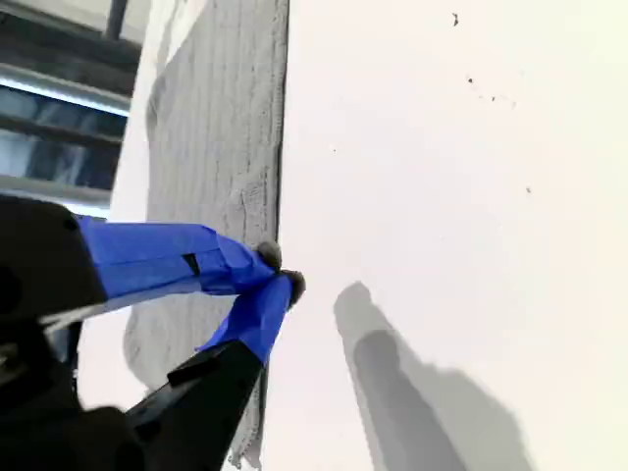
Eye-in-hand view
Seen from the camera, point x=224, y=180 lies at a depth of 0.254 m.
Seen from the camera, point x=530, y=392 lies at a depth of 0.097 m.
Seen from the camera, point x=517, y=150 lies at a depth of 0.105 m.
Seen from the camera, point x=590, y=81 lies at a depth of 0.093 m.
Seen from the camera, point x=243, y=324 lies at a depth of 0.112 m.
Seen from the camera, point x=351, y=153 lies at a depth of 0.158 m.
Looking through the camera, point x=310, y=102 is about 0.185 m away.
